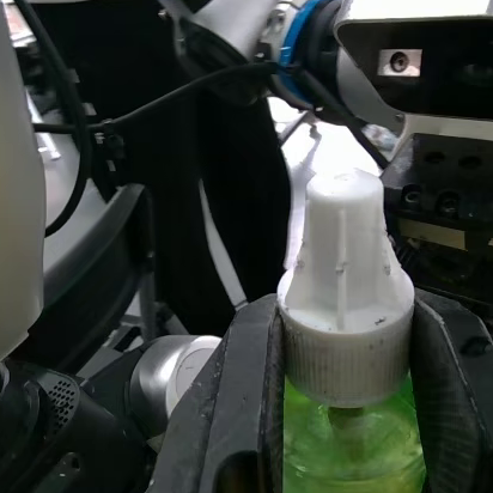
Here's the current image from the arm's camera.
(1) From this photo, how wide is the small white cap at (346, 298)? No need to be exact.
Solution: It measures about 1 inch.
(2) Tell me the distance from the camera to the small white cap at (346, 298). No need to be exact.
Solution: Looks like 3 inches.
